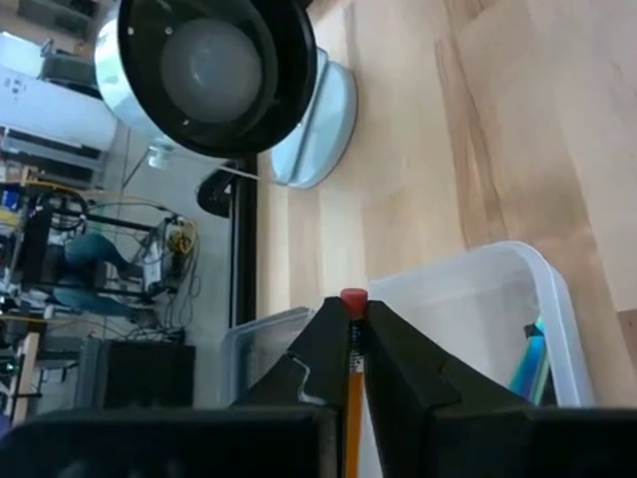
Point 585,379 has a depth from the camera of 15.5 cm.
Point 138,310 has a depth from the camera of 281.2 cm.
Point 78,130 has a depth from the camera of 457.3 cm.
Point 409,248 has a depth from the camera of 24.9 cm.
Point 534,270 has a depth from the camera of 15.4 cm.
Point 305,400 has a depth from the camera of 6.0 cm.
